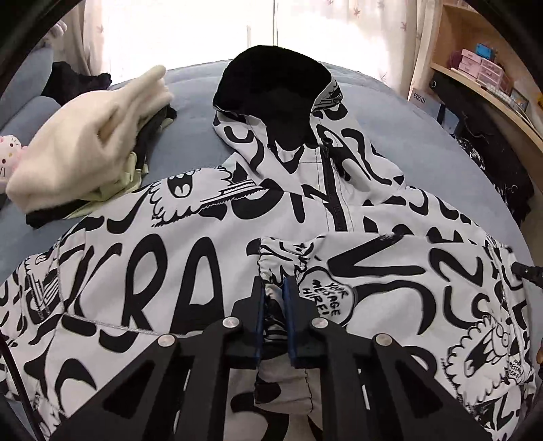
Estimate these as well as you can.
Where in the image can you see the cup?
not visible
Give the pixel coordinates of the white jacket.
(170, 271)
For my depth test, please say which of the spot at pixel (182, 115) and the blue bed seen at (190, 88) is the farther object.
blue bed seen at (190, 88)
